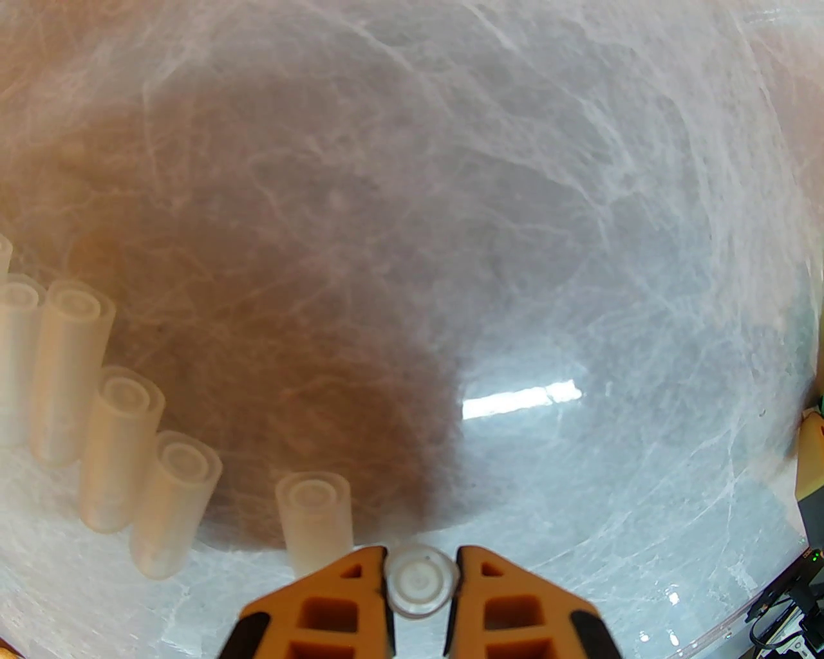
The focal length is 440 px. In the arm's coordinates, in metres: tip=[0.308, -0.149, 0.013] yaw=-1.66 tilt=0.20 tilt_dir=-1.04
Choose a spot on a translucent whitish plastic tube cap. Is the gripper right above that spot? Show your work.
Translucent whitish plastic tube cap: at (421, 577)
Where the gripper would land: (386, 546)
Gap right in the picture ≈ 0.005 m
Gap up in the picture ≈ 0.005 m (measured parallel to the ground, though from here the point appears below the landing spot)
Picture right, in the arm's axes = (cos(yaw), sin(yaw)) = (cos(-1.66), sin(-1.66)) = (-0.089, -0.996)
Picture up, in the arm's axes = (-sin(yaw), cos(yaw)) = (0.996, -0.089)
Move = gap right × picture right + gap up × picture up = 0.005 × (-0.089, -0.996) + 0.005 × (0.996, -0.089) = (0.005, -0.005) m
New position = tip + move = (0.308, -0.149) + (0.005, -0.005) = (0.313, -0.154) m
Distance to move = √(0.005² + (-0.005)²) = 0.007 m
Lined up (within 0.02 m)? 0.007 < 0.02, so yes
